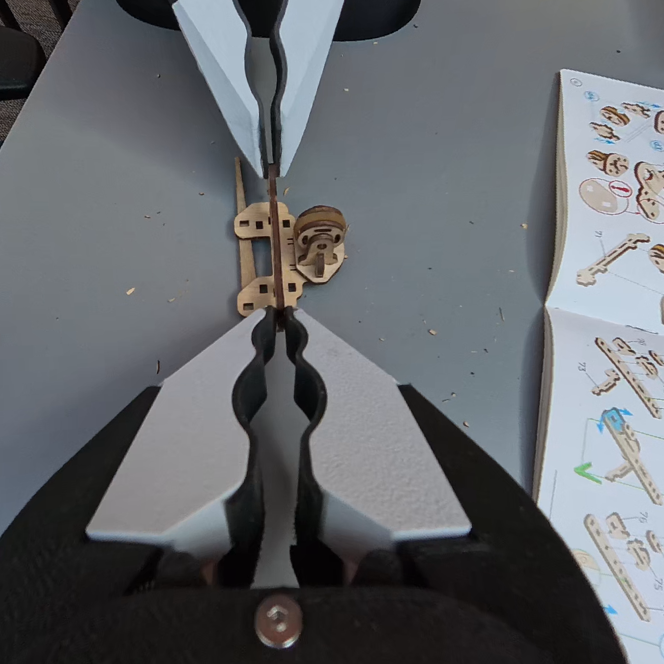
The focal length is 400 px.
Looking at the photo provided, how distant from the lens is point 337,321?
173 millimetres

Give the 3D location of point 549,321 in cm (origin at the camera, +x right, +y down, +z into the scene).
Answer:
(9.1, -0.4, 18.3)

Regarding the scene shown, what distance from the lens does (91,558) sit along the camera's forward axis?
0.182 feet

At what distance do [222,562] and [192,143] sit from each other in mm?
190

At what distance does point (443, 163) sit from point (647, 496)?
6.54 inches

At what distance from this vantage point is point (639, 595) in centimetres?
14.8

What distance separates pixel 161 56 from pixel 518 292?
0.225 metres

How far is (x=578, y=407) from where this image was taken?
0.543 feet

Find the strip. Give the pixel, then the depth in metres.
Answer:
(277, 245), 0.165 metres

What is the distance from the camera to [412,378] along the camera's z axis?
0.168 m

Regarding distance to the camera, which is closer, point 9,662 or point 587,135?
point 9,662

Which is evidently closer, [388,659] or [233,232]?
[388,659]

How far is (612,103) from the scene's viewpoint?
0.776 feet

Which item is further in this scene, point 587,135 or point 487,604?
point 587,135

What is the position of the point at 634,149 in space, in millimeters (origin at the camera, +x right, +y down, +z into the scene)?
(147, -90, 221)

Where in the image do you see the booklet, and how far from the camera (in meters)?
(651, 358), 0.179 meters

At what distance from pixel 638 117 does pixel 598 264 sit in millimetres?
105

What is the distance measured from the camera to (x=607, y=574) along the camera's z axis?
0.490 feet

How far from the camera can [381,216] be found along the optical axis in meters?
0.195
